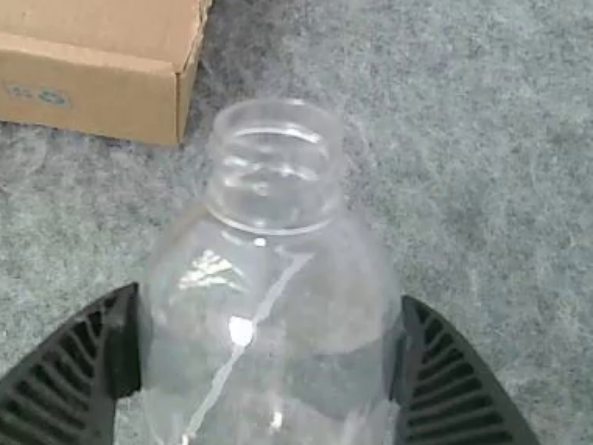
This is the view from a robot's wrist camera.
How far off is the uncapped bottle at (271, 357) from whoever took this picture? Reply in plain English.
In camera coordinates, the uncapped bottle at (271, 357) has a depth of 11.9 centimetres.
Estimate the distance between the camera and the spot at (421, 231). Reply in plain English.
The spot at (421, 231) appears at a camera distance of 24.1 centimetres.
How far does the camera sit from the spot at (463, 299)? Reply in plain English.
The spot at (463, 299) lies at roughly 23.6 centimetres from the camera.
